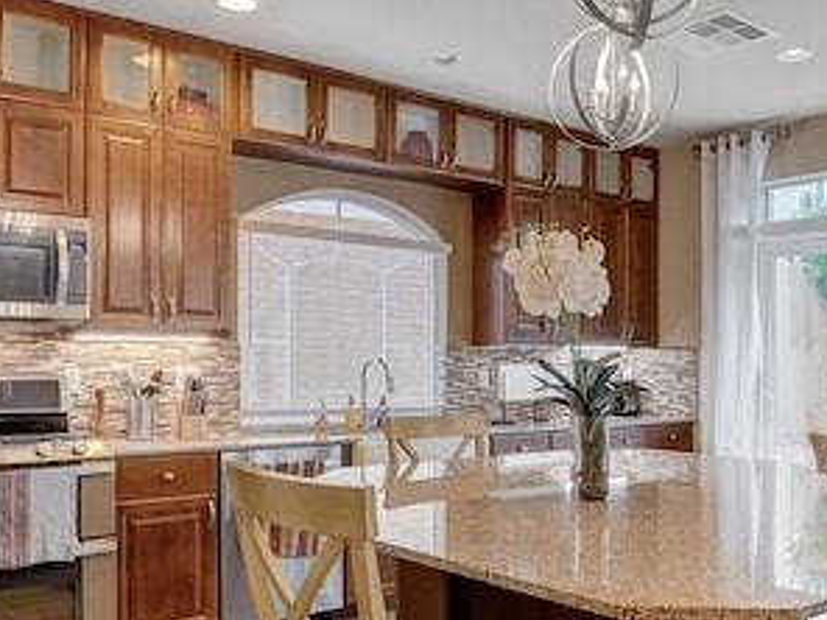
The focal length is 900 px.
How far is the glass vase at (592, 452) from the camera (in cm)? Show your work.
Endpoints: (590, 416), (591, 500)
True span ≈ 20.7 cm
Apparent span = sqrt((591 - 590)^2 + (500 - 416)^2) = 84 px
Depth = focal length * true span / apparent span = 900 * 20.7 / 84 = 221.8 cm
